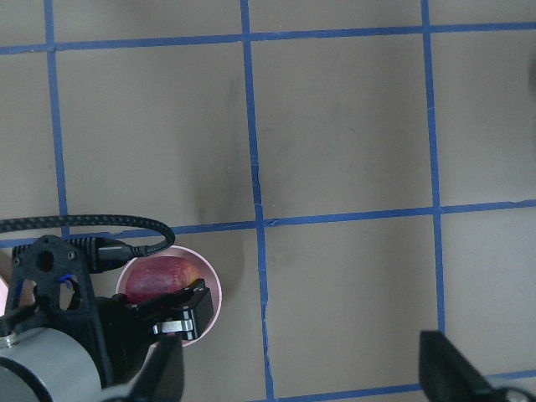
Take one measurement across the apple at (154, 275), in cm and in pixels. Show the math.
Real size ~ 7.4 cm
Endpoints: (126, 285), (193, 264)
Size in pixels = sqrt((193 - 126)**2 + (285 - 264)**2) = 70 px
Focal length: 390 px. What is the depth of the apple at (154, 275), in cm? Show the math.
Distance = focal length * real size / size in pixels = 390 * 7.4 / 70 = 41.2 cm
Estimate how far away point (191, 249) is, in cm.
49.5
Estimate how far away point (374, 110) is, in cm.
50.2
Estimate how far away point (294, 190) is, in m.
0.50
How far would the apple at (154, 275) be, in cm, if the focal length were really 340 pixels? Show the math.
Distance = focal length * real size / size in pixels = 340 * 7.4 / 70 = 35.9 cm
